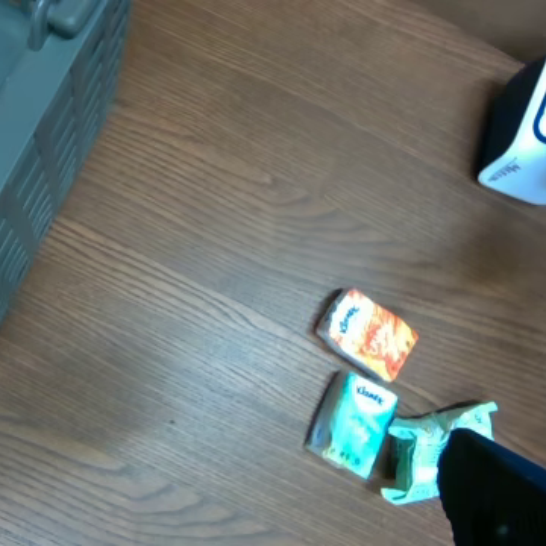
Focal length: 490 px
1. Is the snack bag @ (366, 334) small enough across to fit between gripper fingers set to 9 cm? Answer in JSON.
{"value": true}
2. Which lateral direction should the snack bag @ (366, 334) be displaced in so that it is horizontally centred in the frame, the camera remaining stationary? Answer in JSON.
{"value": "left"}
